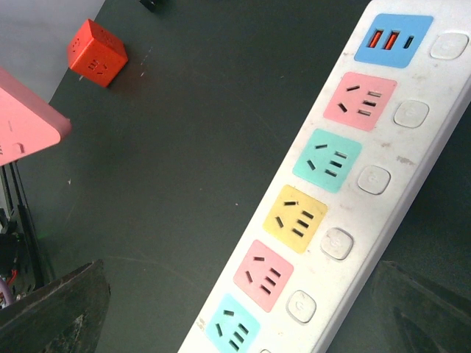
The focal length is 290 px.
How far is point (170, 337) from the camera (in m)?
0.25
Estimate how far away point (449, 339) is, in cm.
6.6
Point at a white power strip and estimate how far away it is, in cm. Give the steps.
Pixel: (391, 103)
Edges: (286, 155), (402, 219)
Span in the image = √((402 - 286)² + (219 - 155)²) = 132 px
Actual span ≈ 7.8 cm
Depth = focal length · actual span / span in the image = 290 · 7.8 / 132 = 17.1 cm
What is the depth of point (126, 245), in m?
0.32
